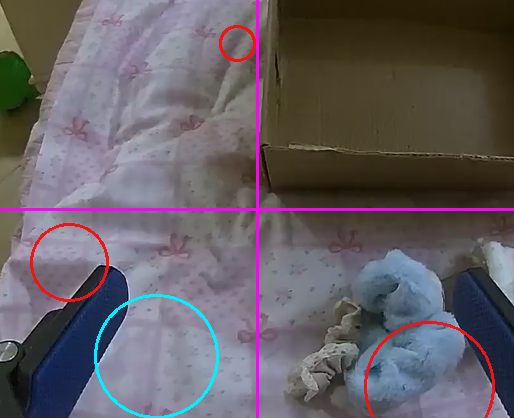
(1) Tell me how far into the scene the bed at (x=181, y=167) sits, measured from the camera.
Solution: 12.0 inches
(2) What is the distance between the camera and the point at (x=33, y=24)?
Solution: 30.5 inches
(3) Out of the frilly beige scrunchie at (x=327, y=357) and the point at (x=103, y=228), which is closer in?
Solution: the frilly beige scrunchie at (x=327, y=357)
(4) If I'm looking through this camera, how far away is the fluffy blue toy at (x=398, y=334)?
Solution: 7.3 inches
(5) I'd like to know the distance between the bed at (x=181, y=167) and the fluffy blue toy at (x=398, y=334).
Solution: 8.0 inches
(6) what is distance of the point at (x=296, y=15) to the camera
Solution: 13.6 inches
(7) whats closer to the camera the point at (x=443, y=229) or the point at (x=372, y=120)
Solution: the point at (x=443, y=229)
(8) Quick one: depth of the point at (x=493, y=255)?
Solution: 8.2 inches
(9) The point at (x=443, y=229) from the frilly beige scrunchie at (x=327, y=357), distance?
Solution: 5.9 inches
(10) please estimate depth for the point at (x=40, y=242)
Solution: 10.8 inches
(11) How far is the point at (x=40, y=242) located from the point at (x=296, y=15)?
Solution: 12.2 inches
